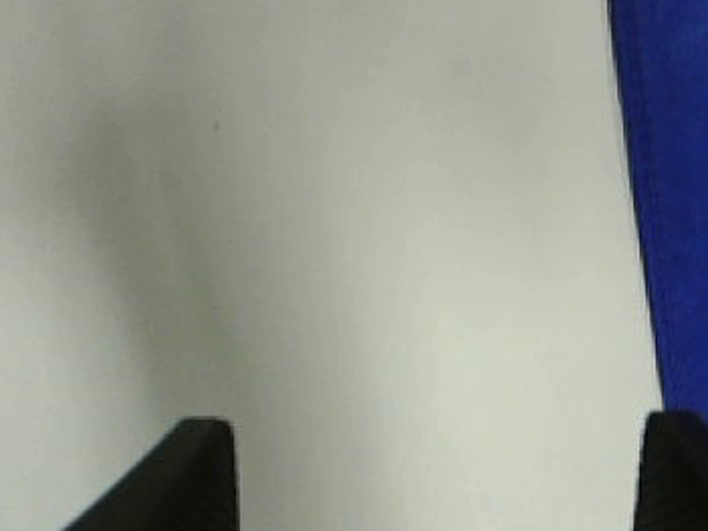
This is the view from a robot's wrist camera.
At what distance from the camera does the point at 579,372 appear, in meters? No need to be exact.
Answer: roughly 0.24 meters
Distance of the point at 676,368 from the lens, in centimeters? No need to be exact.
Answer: roughly 24 centimeters
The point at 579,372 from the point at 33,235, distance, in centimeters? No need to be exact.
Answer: roughly 13 centimeters
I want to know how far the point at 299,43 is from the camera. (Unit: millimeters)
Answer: roughly 208 millimeters
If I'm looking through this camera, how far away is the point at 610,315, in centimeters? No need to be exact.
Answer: roughly 24 centimeters
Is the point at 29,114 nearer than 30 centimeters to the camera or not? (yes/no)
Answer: yes
